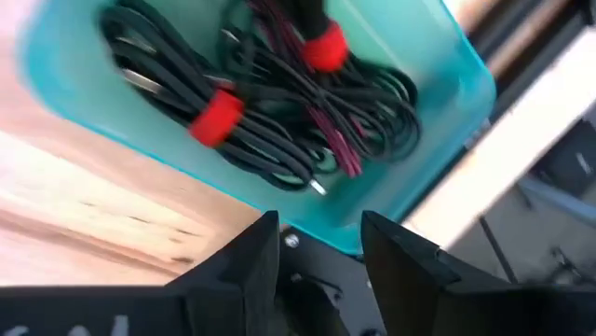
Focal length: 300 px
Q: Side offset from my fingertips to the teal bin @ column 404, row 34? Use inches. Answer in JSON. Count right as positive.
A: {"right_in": 2.5}
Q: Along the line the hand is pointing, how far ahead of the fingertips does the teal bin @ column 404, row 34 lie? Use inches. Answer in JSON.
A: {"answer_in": 5.1}
